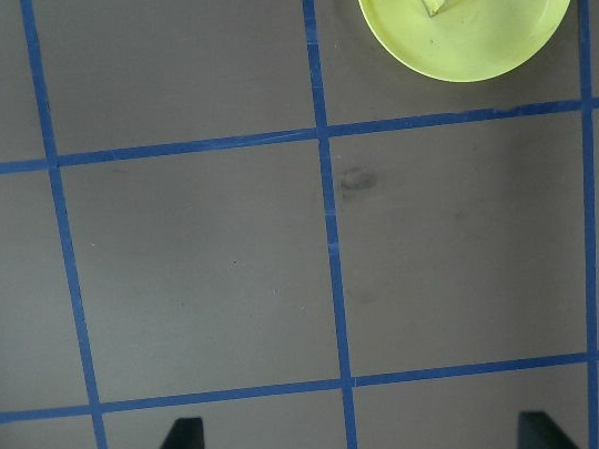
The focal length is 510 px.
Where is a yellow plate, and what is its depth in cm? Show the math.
Location: (487, 34)
Opposite edges: (368, 25), (558, 25)
Size in pixels = 558 - 368 = 190 px
True size ≈ 16.1 cm
Distance from the camera = focal length × true size / size in pixels = 510 × 16.1 / 190 = 43.2 cm
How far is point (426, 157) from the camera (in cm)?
46.6
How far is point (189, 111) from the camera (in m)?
0.457
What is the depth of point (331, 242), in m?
0.478
